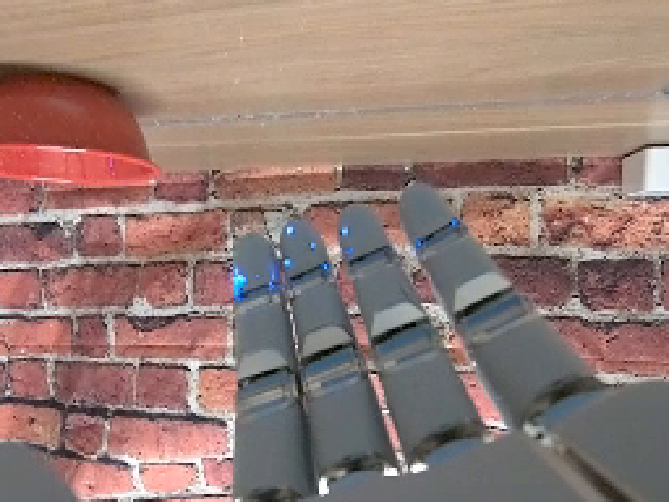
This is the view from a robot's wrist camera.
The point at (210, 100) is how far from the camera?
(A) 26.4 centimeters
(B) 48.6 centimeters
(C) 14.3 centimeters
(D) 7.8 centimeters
B
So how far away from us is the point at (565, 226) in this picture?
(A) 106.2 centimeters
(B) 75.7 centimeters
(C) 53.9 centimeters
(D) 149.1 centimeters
B
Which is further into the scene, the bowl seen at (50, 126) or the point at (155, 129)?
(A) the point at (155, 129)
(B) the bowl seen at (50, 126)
A
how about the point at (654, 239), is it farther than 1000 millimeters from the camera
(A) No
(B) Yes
A
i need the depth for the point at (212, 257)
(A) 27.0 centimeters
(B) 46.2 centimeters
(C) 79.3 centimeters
C
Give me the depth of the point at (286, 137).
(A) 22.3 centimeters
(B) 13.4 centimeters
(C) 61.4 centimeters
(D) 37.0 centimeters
C
